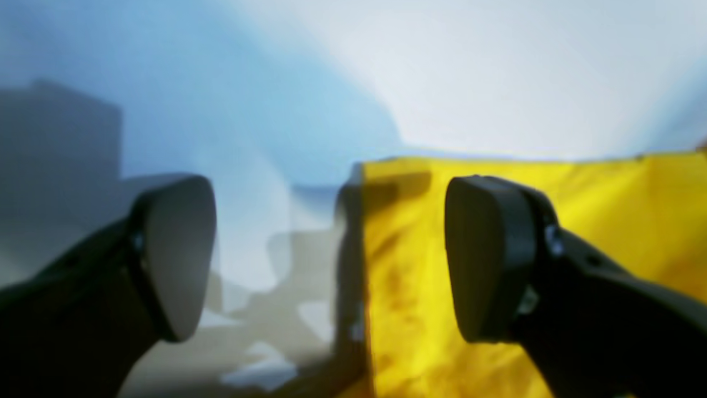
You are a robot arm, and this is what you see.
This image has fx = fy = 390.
<question>Distance of pixel (267, 25) from the lens? Roughly is fine.</question>
<answer>11 cm</answer>
<question>What is the depth value of pixel (22, 172)? Roughly is fine.</question>
<answer>11 cm</answer>
<question>Pixel (22, 172) from pixel (452, 147), distance? Roughly is fine.</question>
<answer>13 cm</answer>
